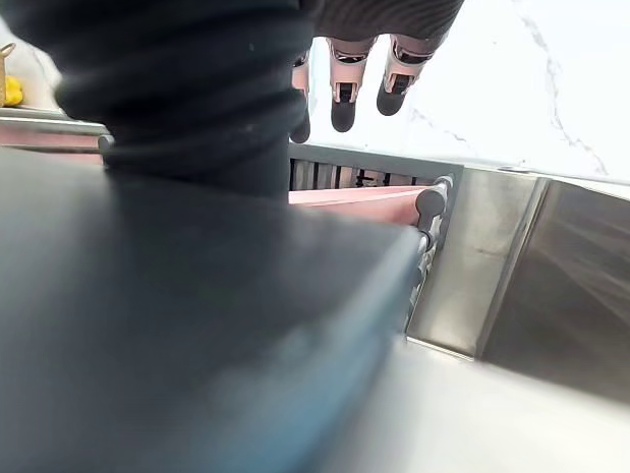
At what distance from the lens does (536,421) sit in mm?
87

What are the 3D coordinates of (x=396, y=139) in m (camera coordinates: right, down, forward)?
(0.121, -0.143, 0.467)

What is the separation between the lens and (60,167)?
101mm

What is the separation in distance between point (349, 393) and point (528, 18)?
0.514m

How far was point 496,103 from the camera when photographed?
0.410m

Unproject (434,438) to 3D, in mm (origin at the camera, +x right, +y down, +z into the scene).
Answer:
(30, 51, 75)

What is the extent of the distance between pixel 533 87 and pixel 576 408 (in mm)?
428

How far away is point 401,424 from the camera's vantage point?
78 mm

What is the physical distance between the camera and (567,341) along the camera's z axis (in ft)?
0.345

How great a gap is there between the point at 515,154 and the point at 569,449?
0.405 meters

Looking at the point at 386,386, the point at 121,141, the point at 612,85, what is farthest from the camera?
the point at 612,85

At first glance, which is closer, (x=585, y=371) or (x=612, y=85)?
(x=585, y=371)

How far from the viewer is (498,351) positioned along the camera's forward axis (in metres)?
0.115

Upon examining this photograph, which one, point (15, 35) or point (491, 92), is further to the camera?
point (491, 92)

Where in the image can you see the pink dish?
(351, 202)

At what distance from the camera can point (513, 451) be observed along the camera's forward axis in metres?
0.078

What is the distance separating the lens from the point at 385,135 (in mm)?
474

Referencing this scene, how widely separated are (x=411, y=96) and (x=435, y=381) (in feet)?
1.477
